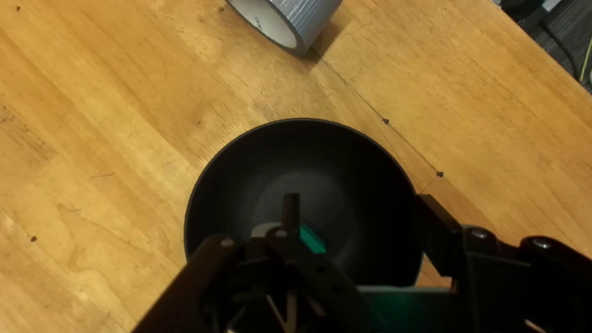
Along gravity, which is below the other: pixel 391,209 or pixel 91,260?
Pixel 91,260.
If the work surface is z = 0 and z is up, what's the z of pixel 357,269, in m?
About 0.018 m.
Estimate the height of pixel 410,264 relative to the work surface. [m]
About 0.055 m.
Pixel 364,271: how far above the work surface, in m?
About 0.022 m.
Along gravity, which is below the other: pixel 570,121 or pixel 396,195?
Pixel 570,121.
